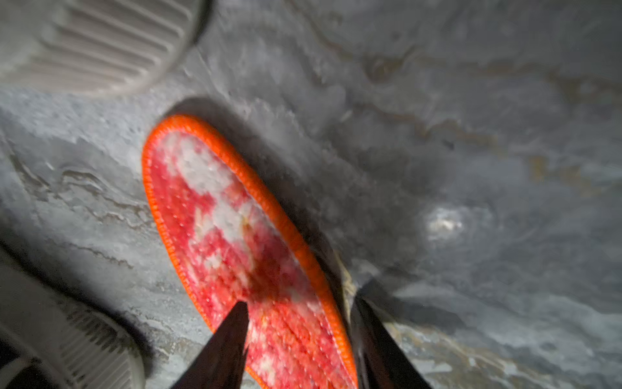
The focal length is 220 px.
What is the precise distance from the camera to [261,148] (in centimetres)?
8.5

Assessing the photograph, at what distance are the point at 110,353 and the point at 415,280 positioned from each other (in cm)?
19.6

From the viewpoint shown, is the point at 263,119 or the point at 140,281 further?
the point at 140,281

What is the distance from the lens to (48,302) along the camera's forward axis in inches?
5.85

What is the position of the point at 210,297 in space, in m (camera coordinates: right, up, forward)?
(-0.046, -0.050, 0.109)

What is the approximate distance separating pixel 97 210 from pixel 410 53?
164 millimetres

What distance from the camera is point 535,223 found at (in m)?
0.069

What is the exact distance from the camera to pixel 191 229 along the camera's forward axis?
9.8 cm

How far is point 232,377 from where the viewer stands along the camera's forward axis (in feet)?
0.257

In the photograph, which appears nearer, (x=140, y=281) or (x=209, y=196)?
(x=209, y=196)

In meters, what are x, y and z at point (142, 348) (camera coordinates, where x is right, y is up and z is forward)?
(-0.116, -0.108, 0.159)

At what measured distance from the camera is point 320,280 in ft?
0.286

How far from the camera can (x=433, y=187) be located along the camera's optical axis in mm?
73

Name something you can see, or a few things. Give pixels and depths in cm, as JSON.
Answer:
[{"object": "red insole", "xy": [229, 219], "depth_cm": 8.9}]

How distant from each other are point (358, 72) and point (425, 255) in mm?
66

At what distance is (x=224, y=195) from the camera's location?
85 millimetres

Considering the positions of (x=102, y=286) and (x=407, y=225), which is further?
(x=102, y=286)

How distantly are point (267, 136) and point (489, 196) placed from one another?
7.8 cm
